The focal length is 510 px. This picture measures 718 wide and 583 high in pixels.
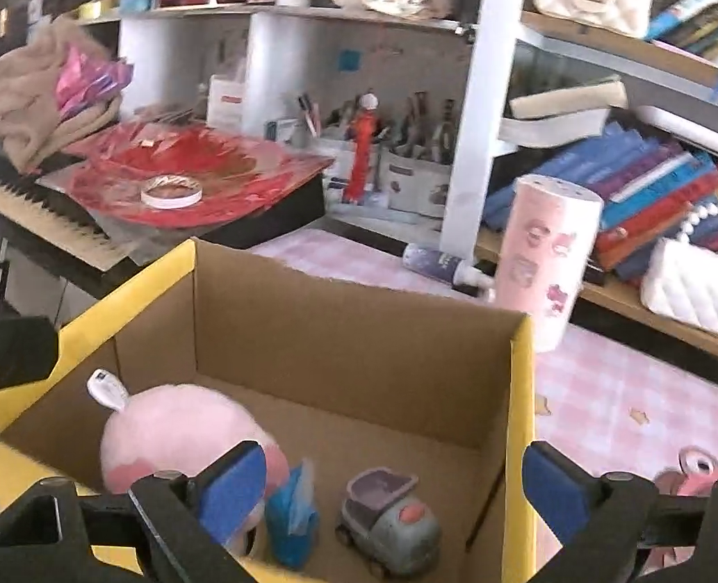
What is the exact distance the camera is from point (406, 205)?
815mm

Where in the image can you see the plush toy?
[174, 432]

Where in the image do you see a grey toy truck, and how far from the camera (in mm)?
(389, 522), 258 mm

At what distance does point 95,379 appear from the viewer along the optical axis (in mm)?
214

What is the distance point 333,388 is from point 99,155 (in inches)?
24.21

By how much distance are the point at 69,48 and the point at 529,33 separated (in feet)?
3.079

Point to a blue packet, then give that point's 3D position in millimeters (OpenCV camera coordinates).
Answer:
(291, 519), at (-36, 117, 249)

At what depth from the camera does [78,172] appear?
672 mm

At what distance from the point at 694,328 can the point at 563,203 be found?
0.831ft

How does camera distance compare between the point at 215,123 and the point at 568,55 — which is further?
the point at 215,123

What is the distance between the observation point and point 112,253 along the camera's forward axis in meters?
0.568

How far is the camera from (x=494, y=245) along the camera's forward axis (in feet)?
2.133

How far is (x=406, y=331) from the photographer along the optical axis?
13.45 inches

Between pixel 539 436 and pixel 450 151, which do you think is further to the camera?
pixel 450 151

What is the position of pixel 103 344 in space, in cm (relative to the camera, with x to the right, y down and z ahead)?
(-14.9, 2.8, 27.5)

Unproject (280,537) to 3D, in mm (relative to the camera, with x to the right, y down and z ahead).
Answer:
(-43, 129, 250)

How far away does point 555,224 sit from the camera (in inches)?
17.57

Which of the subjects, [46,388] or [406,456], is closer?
[46,388]

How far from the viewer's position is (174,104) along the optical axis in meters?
1.118

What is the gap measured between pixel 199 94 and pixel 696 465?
111.8 centimetres
